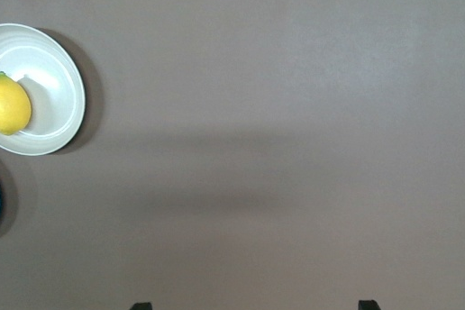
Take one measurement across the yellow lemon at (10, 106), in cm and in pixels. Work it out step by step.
True size ≈ 8.6 cm
Edge pixels: (10, 78), (10, 134)
Apparent size = 134 - 78 = 56 px
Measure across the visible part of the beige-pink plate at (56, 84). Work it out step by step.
True size ≈ 19.7 cm
Edge pixels: (37, 29), (37, 155)
Apparent size = 155 - 29 = 126 px
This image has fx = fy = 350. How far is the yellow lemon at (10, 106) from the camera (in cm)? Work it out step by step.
Distance = focal length * true size / apparent size = 350 * 8.6 / 56 = 53.8 cm
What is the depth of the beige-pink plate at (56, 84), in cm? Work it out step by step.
Distance = focal length * true size / apparent size = 350 * 19.7 / 126 = 54.7 cm
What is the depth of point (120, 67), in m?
0.549
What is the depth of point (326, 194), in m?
0.579
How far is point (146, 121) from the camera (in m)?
0.567
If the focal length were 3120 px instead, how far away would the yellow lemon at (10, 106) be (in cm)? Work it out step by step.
Distance = focal length * true size / apparent size = 3120 * 8.6 / 56 = 479.1 cm
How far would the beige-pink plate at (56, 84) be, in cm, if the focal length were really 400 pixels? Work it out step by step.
Distance = focal length * true size / apparent size = 400 * 19.7 / 126 = 62.5 cm
